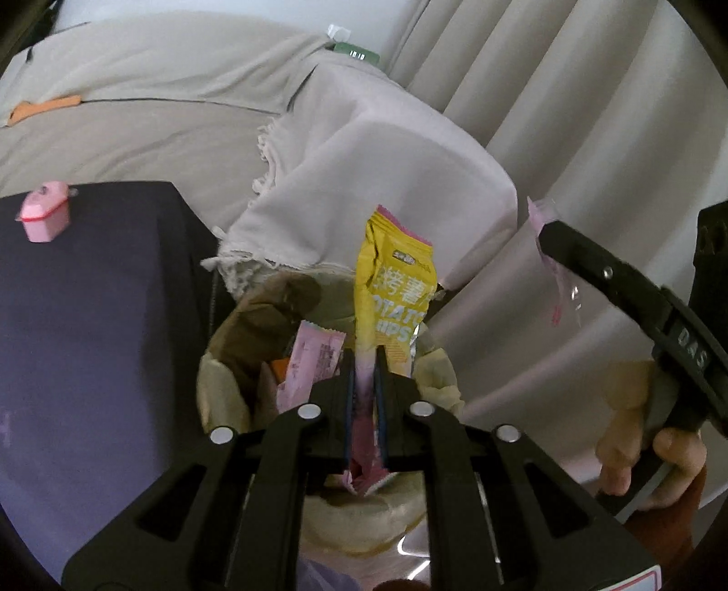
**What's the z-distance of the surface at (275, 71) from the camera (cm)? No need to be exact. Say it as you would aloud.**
fifty-seven centimetres

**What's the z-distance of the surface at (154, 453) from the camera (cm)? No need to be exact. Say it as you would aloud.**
eleven centimetres

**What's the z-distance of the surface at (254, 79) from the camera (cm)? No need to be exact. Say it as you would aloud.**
fifty-six centimetres

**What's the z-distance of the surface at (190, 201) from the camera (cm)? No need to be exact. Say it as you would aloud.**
thirty-one centimetres

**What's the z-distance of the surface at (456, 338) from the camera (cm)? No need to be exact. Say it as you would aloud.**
forty-eight centimetres

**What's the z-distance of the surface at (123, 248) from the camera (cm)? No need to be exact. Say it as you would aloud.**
eighteen centimetres

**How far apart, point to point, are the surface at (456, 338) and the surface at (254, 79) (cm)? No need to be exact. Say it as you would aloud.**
eighty-two centimetres

